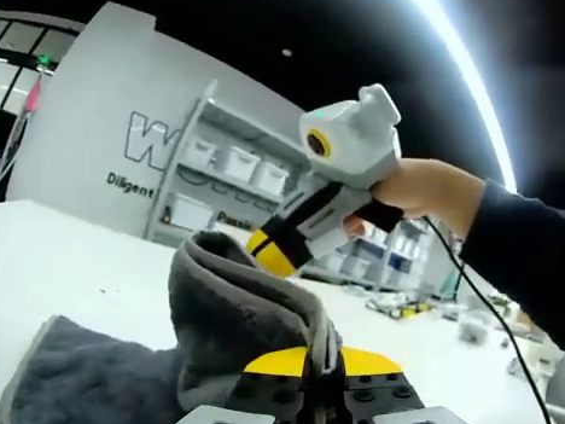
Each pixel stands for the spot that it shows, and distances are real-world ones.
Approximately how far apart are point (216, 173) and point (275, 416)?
83.46 inches

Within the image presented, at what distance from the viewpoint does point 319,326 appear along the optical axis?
0.11 m

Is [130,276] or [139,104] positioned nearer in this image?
[130,276]

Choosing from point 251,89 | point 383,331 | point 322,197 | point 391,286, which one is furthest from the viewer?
point 391,286

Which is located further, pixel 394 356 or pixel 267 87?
pixel 267 87

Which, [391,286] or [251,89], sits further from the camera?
[391,286]

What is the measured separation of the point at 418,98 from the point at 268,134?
1685 millimetres

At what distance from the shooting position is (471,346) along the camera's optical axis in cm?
66.0

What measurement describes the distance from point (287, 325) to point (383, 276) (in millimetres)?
3754

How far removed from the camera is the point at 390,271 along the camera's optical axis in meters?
3.88

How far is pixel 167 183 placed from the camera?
1888 millimetres

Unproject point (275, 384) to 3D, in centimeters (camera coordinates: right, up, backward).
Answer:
(-0.4, -5.9, -7.4)

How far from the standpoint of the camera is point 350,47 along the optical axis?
2030 millimetres

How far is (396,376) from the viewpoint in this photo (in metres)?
0.07

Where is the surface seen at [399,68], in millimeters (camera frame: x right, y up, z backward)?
(1087, 1465, -2065)

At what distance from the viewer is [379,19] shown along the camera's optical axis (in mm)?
1611

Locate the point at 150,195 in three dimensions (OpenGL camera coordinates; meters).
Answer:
(-1.353, 0.195, -2.366)

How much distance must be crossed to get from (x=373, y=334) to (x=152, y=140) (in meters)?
2.56

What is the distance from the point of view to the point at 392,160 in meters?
0.20

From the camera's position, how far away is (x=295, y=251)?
207mm

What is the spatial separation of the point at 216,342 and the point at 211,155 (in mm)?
2241

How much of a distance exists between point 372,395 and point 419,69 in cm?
273.1

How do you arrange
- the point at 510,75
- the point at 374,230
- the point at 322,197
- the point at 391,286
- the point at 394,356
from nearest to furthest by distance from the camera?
the point at 322,197 → the point at 394,356 → the point at 510,75 → the point at 374,230 → the point at 391,286
